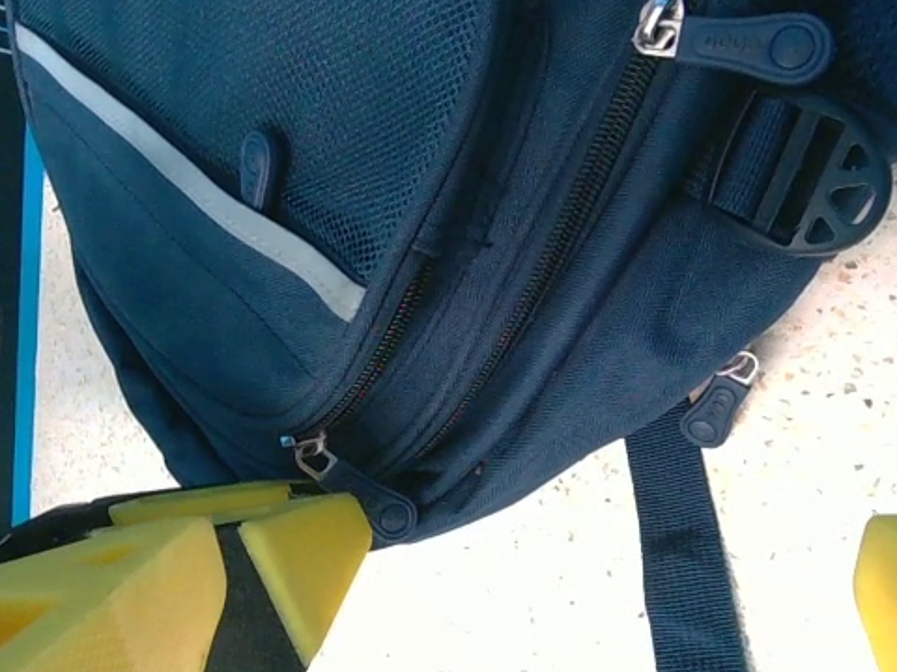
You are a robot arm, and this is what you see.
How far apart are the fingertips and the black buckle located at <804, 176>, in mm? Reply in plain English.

The distance from the fingertips to the black buckle located at <804, 176> is 92 mm.

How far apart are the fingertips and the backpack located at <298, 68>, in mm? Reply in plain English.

The distance from the fingertips to the backpack located at <298, 68> is 136 mm.

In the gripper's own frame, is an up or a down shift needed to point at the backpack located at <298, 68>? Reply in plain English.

For pointing at the backpack located at <298, 68>, the required vertical shift in the end effector's frame is up.

